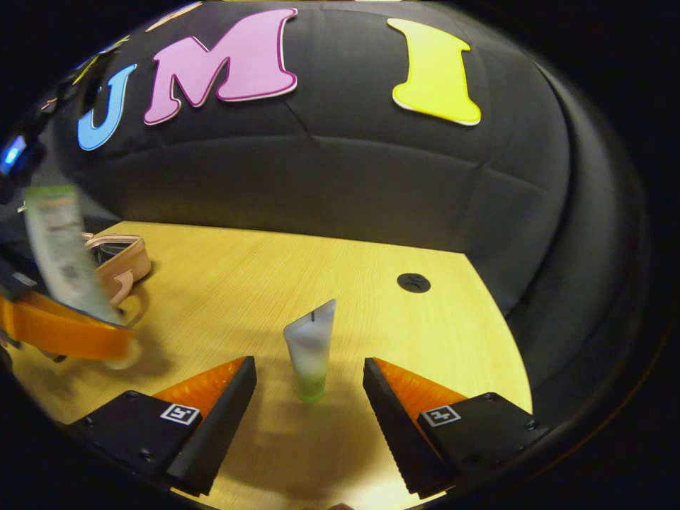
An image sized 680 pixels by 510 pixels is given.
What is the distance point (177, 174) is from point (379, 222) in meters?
0.444

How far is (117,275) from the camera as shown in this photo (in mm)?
218

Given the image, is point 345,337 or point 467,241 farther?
point 467,241

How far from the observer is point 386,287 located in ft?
1.044

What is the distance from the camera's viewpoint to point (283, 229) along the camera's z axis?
45.5 cm

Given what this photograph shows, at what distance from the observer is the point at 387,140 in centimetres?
32.0

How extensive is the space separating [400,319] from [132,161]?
2.232 ft

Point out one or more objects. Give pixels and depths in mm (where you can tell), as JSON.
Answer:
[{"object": "small white-and-green tube", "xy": [309, 348]}, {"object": "suitcase", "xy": [119, 257], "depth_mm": 219}]

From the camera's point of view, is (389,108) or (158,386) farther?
(389,108)

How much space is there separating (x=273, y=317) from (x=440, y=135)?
40.5 centimetres

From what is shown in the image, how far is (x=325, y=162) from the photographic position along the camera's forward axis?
352 mm

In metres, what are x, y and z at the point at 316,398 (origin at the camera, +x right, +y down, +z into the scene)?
(-0.015, 0.138, 0.156)

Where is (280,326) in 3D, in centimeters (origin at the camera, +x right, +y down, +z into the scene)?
(-6.7, 9.2, 23.9)

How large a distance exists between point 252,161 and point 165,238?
0.315 metres

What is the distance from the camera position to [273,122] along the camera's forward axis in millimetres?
305

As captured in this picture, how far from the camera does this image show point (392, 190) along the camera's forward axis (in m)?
0.377

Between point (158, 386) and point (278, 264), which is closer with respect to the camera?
point (158, 386)

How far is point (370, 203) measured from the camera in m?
0.396
